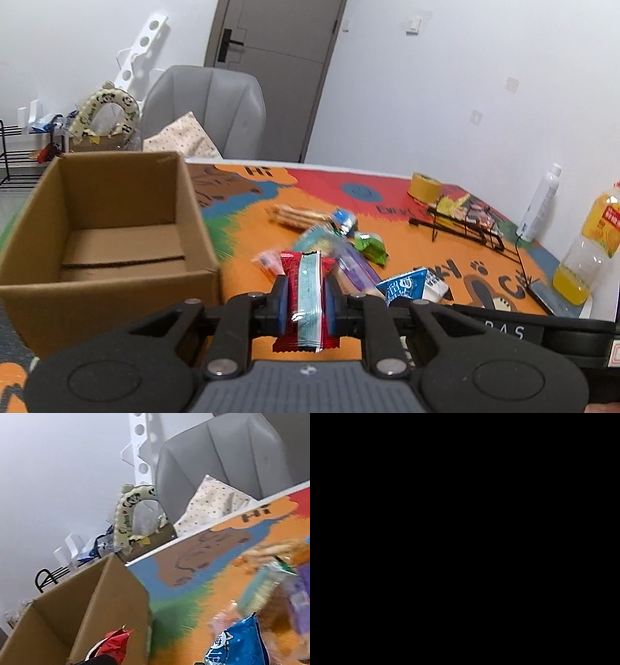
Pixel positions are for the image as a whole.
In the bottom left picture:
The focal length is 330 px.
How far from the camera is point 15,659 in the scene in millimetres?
351

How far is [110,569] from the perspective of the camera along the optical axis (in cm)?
37.6

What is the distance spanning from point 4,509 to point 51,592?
7.245 ft

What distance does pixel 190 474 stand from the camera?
1.161 metres

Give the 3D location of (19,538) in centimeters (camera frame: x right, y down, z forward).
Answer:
(-106.8, -4.1, 245.0)

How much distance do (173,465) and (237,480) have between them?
0.756 ft

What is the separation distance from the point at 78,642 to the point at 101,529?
206.4 centimetres

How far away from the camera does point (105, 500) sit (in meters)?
2.197

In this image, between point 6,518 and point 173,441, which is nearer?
point 173,441

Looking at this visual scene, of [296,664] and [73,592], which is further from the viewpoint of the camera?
[73,592]

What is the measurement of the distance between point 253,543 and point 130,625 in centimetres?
22.7

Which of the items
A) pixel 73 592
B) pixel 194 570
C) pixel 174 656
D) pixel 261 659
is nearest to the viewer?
pixel 261 659

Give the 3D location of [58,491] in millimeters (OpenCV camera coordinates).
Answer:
(-683, -343, 2236)

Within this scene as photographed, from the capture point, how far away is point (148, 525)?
1.892 m

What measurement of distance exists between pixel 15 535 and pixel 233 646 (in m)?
2.575

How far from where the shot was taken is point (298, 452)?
6.058 ft

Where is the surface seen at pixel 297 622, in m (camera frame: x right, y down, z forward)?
(0.113, 0.066, 0.241)

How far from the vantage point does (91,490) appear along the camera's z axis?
7.186ft

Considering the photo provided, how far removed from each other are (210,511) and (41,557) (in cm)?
177.0

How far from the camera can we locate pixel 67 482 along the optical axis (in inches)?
86.52

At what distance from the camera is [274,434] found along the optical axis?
0.959 metres

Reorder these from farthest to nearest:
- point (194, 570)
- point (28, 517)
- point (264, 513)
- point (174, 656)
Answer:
point (28, 517), point (264, 513), point (194, 570), point (174, 656)

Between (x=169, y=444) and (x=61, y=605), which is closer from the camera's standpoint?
(x=61, y=605)
